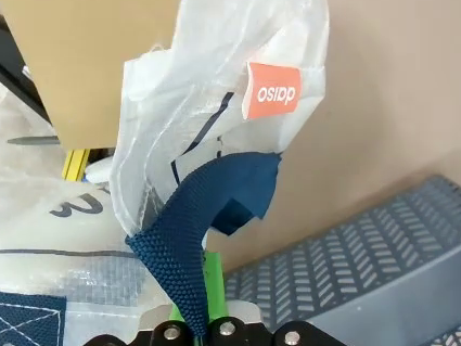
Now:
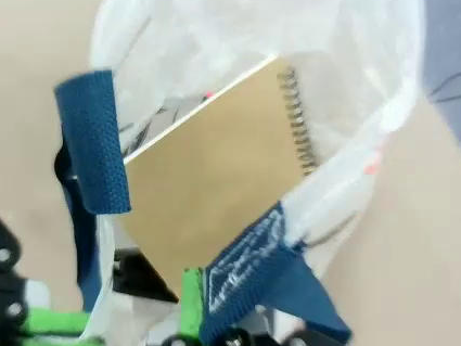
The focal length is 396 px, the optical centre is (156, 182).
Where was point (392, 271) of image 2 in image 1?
[386, 63]
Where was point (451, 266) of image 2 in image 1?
[458, 69]
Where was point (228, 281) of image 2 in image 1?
moved
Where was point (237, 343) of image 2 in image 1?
on the gripper
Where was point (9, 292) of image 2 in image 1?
on the gripper
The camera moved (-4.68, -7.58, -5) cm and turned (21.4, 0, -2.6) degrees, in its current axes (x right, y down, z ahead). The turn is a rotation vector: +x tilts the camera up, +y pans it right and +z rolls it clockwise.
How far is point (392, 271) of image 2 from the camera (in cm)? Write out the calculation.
In image 1: (386, 63)
Lens distortion: too large to triangulate
Depth by eye ≈ 36.2 cm
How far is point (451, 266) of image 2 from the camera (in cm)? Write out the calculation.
In image 1: (458, 69)
Lens distortion: too large to triangulate
Depth by eye ≈ 34.4 cm
